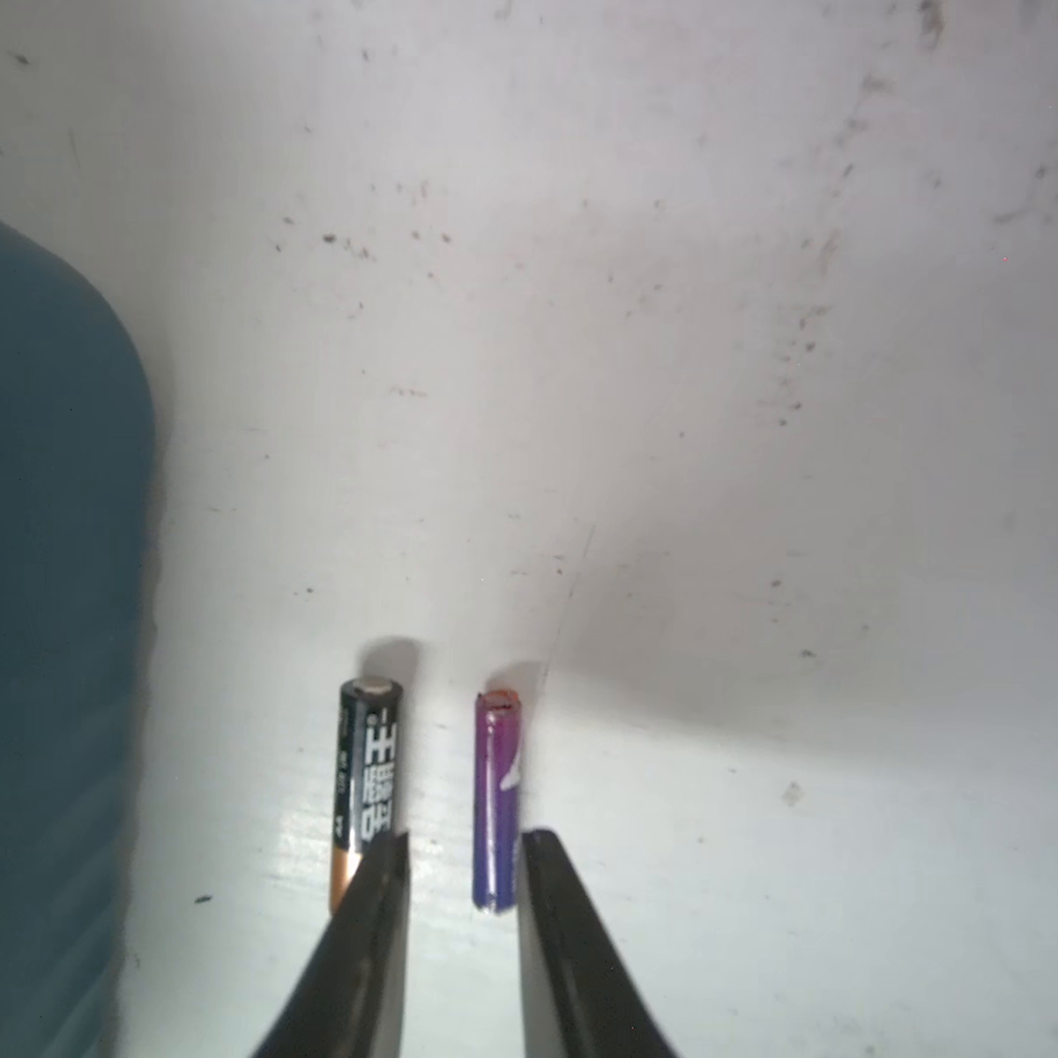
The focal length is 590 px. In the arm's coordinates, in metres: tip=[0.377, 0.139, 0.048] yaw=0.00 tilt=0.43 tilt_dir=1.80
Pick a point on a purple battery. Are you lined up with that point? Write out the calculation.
Purple battery: at (495, 807)
Where the gripper would land: (470, 772)
Gap right in the picture ≈ 0.005 m
Gap up in the picture ≈ -0.006 m
Picture right, in the arm's axes = (cos(yaw), sin(yaw)) = (cos(0.00), sin(0.00)) = (1.000, 0.000)
Picture up, in the arm's axes = (-sin(yaw), cos(yaw)) = (0.000, 1.000)
Move = gap right × picture right + gap up × picture up = 0.005 × (1.000, 0.000) + (-0.006) × (0.000, 1.000) = (0.005, -0.006) m
Target = tip + move = (0.377, 0.139) + (0.005, -0.006) = (0.382, 0.133) m
Distance to move = √(0.005² + (-0.006)²) = 0.008 m
Lined up (within 0.02 m)? 0.008 < 0.02, so yes
